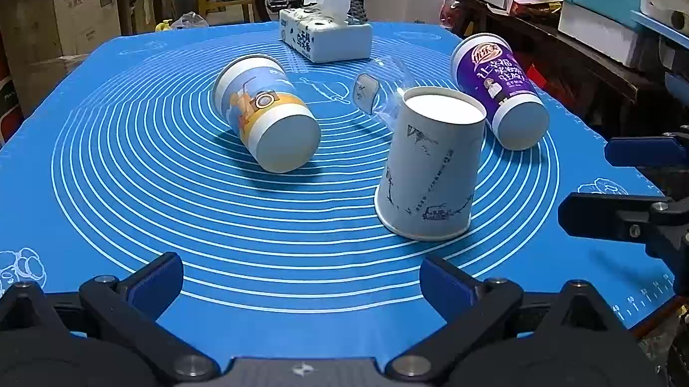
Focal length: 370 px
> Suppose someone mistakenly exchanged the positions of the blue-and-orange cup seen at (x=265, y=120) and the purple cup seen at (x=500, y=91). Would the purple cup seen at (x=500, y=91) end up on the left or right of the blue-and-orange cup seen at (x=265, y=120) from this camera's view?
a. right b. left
b.
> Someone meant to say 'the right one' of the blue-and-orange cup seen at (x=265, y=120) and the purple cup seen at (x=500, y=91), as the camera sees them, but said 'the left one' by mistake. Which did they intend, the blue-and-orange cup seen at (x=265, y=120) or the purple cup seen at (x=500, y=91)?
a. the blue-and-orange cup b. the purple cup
b.
